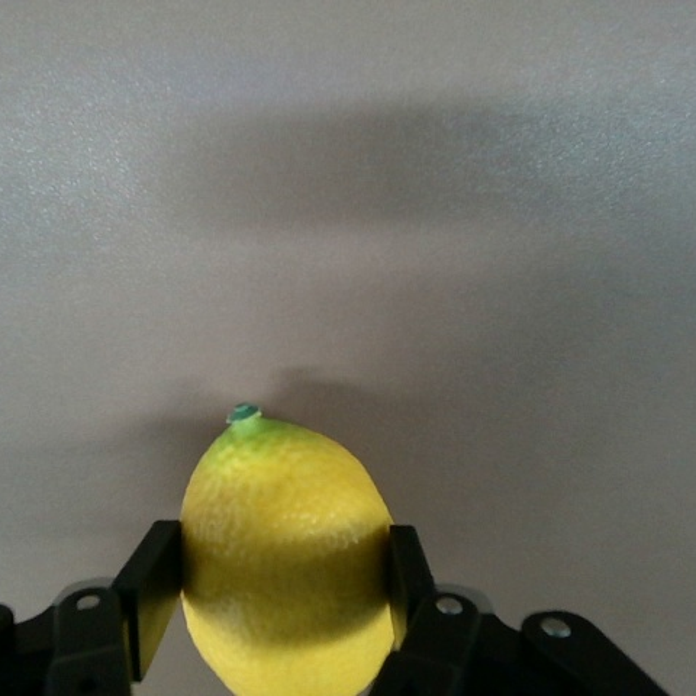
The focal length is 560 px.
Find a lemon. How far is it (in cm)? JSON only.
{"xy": [287, 521], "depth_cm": 13.7}
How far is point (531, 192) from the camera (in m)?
0.17
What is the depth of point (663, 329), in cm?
18.4
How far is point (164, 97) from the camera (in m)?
0.15
